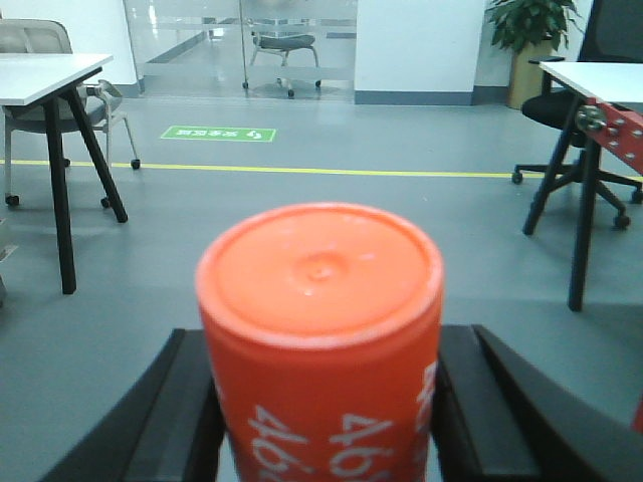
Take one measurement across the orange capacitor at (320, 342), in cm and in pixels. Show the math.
Real size ≈ 3.8 cm
Edge pixels: (207, 342), (439, 342)
Size in the image = 439 - 207 = 232 px
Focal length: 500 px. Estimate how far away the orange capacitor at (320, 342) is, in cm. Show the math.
Depth = focal length × real size / size in the image = 500 × 3.8 / 232 = 8.2 cm
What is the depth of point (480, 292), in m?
1.885
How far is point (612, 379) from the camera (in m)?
1.515
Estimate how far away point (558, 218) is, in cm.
241.9
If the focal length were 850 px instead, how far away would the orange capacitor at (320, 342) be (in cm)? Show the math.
Depth = focal length × real size / size in the image = 850 × 3.8 / 232 = 13.9 cm
